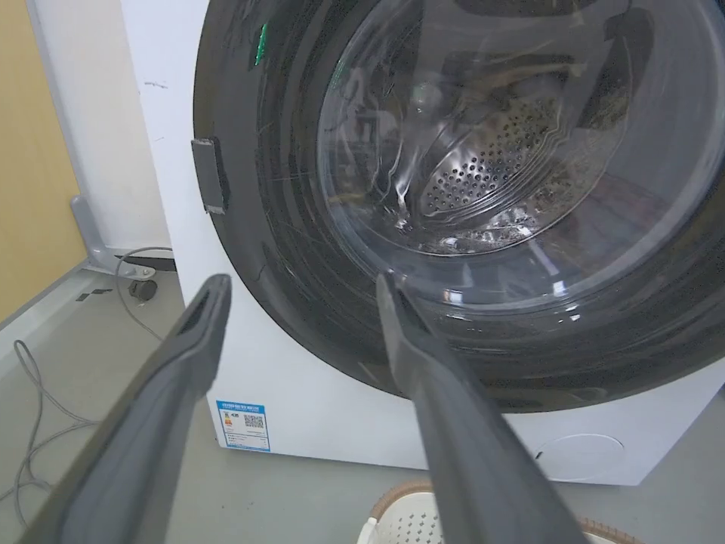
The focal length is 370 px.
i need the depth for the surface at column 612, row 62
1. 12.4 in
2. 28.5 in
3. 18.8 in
1
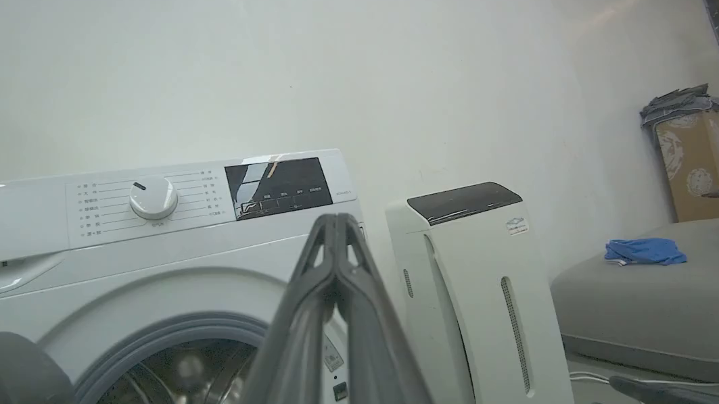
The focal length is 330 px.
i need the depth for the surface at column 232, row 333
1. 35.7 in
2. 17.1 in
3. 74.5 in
2
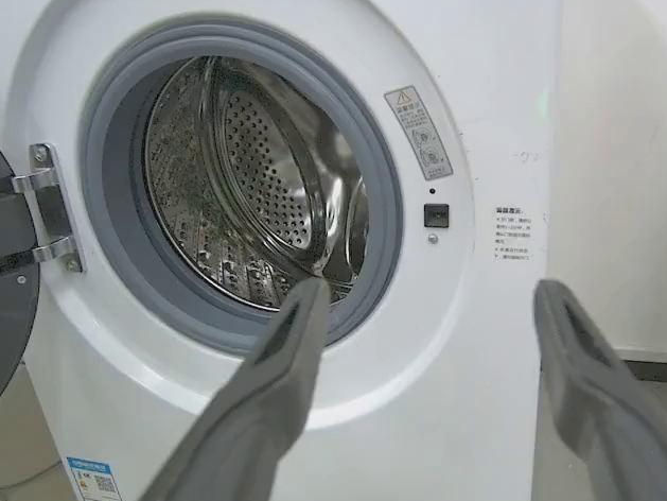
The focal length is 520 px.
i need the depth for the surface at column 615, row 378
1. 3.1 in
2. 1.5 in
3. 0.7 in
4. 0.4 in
1
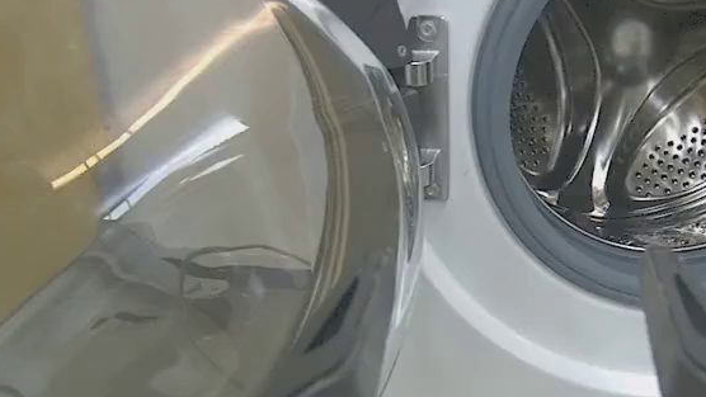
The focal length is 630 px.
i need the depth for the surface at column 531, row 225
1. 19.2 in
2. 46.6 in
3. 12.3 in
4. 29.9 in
1
